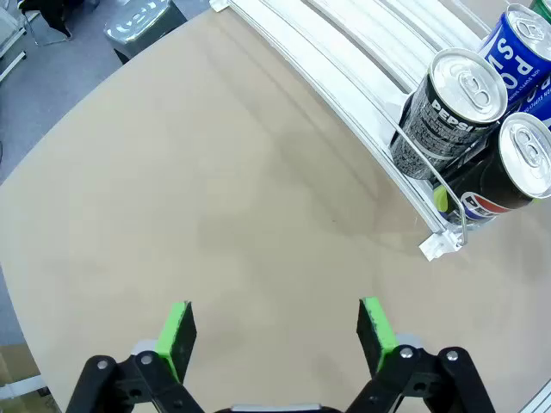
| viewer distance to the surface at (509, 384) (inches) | 8.3 |
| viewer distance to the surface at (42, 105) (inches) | 56.1 |
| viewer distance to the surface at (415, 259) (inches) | 9.8 |
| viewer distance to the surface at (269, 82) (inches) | 11.6 |
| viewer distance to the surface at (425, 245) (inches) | 9.6 |
